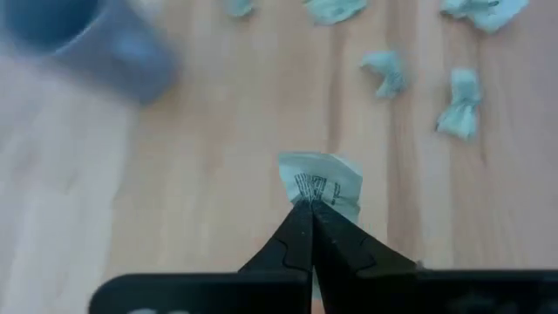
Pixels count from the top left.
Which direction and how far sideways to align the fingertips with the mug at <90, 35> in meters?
Just about 0.132 m to the left.
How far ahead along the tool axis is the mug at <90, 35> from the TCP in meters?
0.096 m along the approach axis.
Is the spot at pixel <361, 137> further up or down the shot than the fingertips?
The spot at pixel <361, 137> is further up in the shot.
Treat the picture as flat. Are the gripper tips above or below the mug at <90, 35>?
In the picture, the gripper tips are below the mug at <90, 35>.
